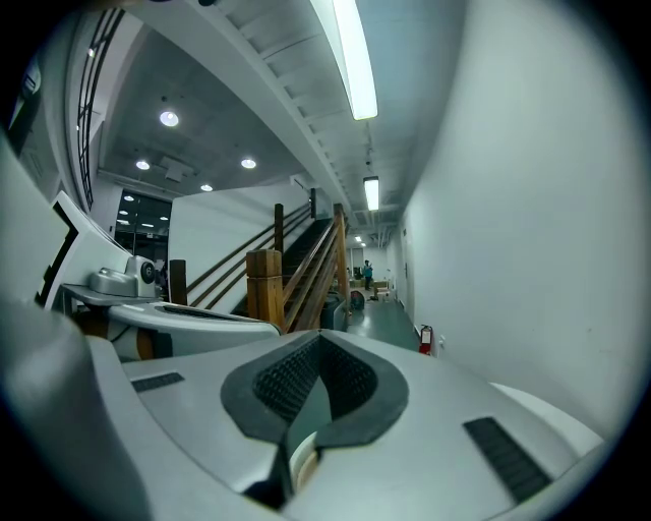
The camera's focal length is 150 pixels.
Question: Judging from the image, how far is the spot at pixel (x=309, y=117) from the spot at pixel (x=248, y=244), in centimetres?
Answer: About 213 cm.

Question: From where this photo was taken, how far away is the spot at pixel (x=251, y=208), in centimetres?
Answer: About 270 cm.

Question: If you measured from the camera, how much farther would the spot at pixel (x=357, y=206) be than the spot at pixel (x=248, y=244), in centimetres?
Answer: About 85 cm.

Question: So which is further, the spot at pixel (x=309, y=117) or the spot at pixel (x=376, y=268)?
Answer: The spot at pixel (x=376, y=268).

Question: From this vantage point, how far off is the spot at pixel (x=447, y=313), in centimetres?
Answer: About 110 cm.

